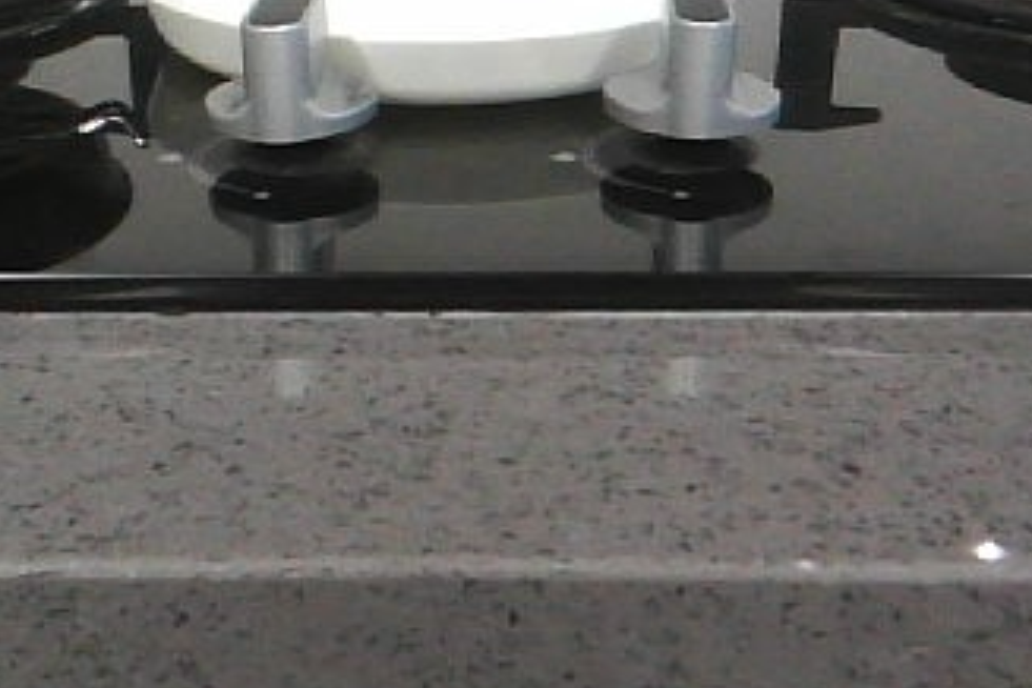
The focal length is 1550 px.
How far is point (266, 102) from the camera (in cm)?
34.9
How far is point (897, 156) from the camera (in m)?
0.832
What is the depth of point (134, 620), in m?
0.236
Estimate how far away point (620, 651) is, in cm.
23.7
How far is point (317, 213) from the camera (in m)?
0.360
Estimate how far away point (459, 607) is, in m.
0.235
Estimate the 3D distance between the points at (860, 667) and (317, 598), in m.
0.084
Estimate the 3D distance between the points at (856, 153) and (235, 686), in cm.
65.7
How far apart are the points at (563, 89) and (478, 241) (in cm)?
46.4
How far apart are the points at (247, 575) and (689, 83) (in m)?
0.164
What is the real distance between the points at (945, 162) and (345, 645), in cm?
67.4
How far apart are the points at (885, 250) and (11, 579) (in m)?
0.696
